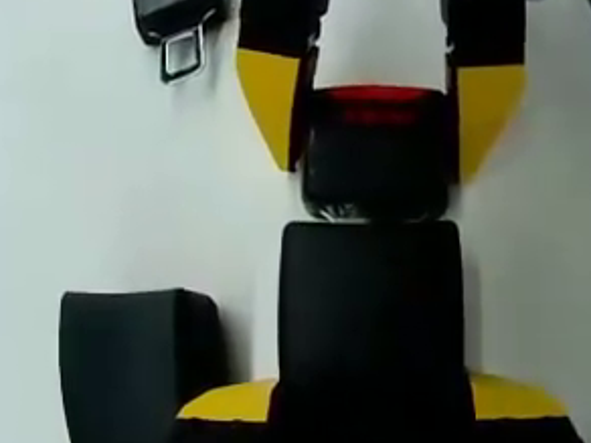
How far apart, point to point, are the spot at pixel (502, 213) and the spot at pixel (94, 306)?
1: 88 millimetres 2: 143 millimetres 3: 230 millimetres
2: 143 millimetres
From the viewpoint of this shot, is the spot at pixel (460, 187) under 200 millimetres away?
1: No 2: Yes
2: Yes
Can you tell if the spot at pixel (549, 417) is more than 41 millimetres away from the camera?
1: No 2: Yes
2: Yes
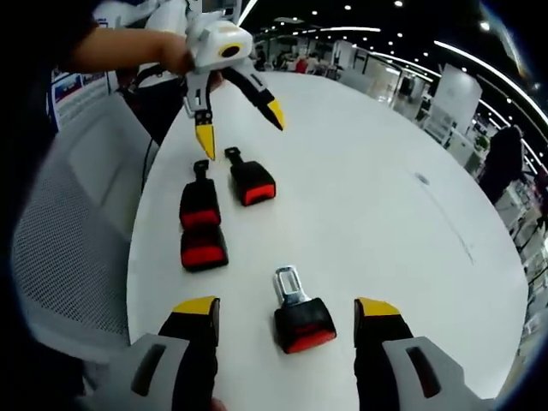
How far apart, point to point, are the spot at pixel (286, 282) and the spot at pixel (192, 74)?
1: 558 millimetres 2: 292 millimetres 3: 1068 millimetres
2: 292 millimetres
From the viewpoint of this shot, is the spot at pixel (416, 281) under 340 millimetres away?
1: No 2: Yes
2: Yes
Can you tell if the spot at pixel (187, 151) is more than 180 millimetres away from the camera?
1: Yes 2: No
1: Yes
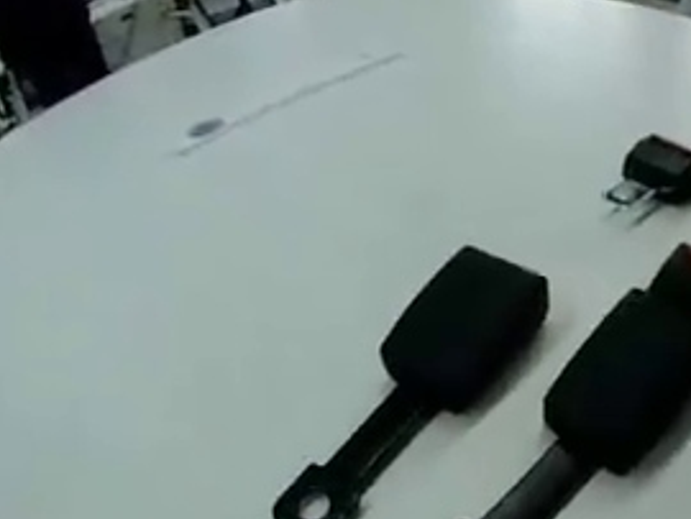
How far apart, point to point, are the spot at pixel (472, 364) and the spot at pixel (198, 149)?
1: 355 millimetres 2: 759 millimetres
1: 355 millimetres
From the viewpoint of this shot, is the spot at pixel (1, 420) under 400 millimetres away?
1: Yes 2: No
1: Yes
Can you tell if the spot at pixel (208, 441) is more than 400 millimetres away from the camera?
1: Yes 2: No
2: No
